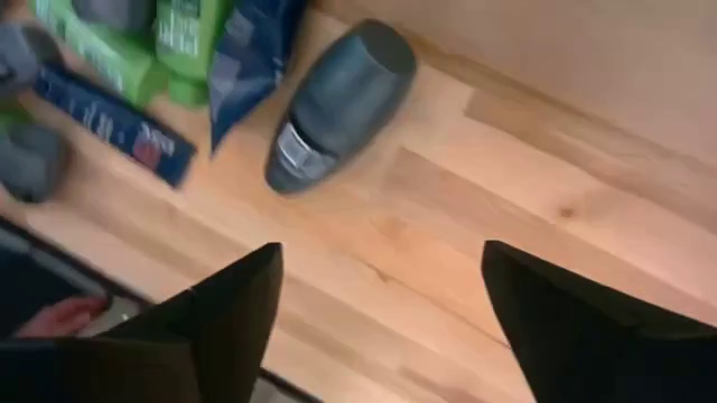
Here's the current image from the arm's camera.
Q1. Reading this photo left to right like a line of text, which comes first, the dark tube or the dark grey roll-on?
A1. the dark tube

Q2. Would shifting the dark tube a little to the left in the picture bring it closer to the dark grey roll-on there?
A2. no

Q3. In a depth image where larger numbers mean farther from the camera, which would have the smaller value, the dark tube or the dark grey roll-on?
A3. the dark grey roll-on

